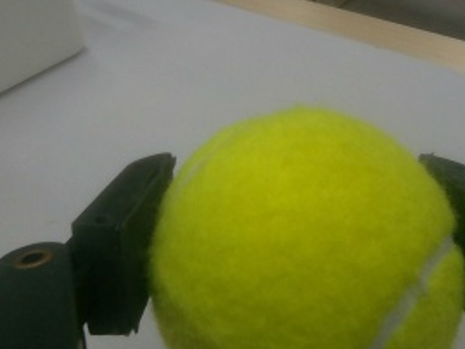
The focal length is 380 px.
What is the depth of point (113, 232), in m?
0.065
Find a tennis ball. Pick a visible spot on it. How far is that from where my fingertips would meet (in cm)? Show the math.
Where the fingertips would meet: pixel (290, 173), depth ≈ 11.2 cm
Tennis ball: pixel (308, 265), depth ≈ 6.4 cm
Forward = object depth - fingertip depth = 6.4 - 11.2 = -4.8 cm
Right of the fingertips ≈ -0.1 cm
Down from the fingertips ≈ 1.3 cm
Distance = √(forward² + right² + down²) = √((-4.8)² + (-0.1)² + 1.3²) = 5.0 cm
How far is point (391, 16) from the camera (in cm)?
184.3
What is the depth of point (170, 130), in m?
0.260
